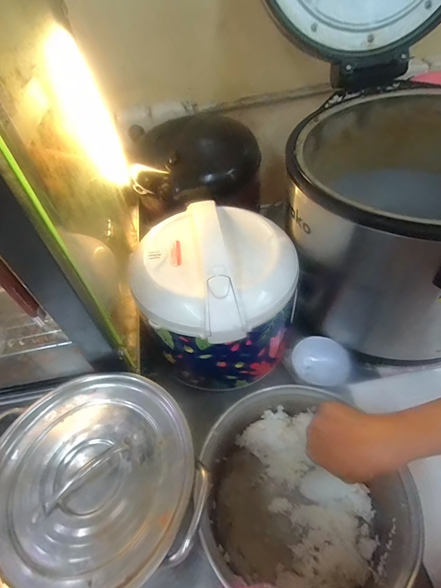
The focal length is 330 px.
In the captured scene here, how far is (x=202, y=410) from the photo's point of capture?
0.570 meters

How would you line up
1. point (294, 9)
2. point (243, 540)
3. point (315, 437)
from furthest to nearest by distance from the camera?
point (294, 9) → point (243, 540) → point (315, 437)

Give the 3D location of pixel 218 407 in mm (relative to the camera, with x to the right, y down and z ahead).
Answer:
(-4, 195, 566)

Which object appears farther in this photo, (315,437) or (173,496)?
(315,437)

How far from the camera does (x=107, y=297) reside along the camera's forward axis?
550 mm

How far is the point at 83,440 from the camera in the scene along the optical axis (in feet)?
1.234

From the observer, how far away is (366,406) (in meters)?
0.526

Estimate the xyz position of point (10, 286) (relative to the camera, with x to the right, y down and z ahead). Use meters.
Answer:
(-0.194, -0.007, 0.304)

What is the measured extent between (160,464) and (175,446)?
2.3 cm

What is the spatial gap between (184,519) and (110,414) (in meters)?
0.142

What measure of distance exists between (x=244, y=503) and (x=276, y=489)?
0.049 m

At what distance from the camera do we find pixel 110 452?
1.205ft

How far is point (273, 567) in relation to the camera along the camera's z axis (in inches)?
16.04

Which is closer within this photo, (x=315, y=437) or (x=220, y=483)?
(x=315, y=437)

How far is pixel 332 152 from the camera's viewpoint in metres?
0.633

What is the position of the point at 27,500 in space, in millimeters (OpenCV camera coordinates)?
(-199, 213, 340)

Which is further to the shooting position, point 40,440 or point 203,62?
point 203,62

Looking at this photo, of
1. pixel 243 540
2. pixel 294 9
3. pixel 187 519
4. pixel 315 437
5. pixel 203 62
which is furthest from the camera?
pixel 203 62

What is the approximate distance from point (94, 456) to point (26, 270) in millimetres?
218

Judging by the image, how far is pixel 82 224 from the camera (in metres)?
0.550

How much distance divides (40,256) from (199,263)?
214 millimetres

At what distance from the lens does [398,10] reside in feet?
1.747

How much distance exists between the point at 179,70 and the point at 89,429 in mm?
1037
